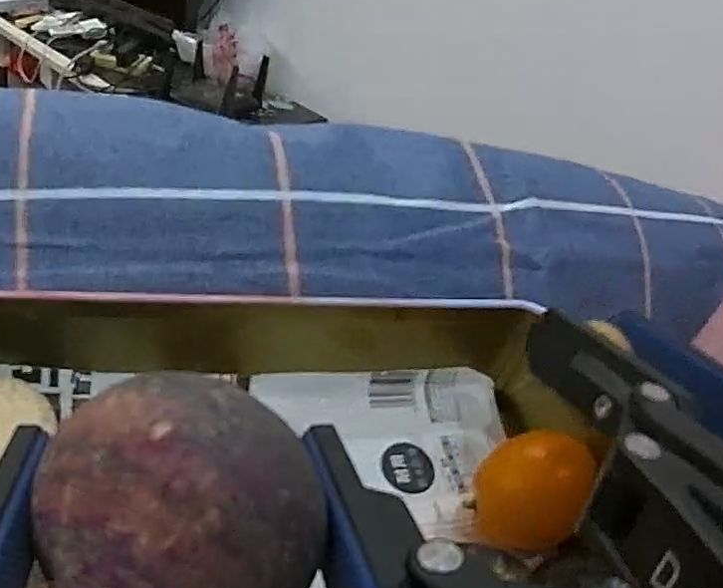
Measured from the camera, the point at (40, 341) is 0.151 meters away.
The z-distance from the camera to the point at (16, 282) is 0.169 meters.
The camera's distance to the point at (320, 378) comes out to 0.196 meters.
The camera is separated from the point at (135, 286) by 0.184 meters.
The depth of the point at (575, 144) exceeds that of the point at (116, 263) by 0.812 meters.
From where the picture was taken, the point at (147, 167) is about 0.192 meters away.
